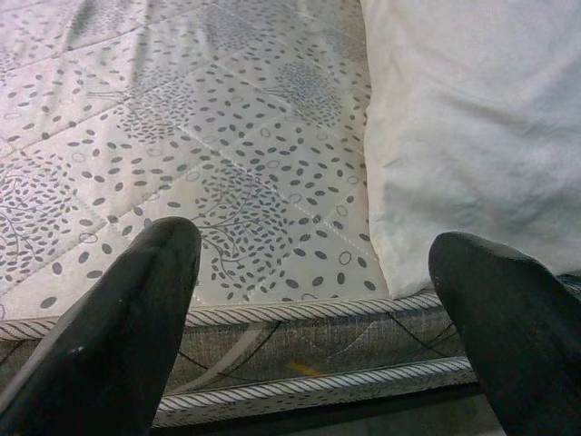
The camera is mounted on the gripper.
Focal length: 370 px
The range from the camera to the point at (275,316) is 8.9 in.
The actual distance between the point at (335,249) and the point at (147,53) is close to 11.6 in.
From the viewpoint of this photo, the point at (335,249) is 10.5 in away.
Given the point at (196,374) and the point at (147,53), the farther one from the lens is the point at (147,53).
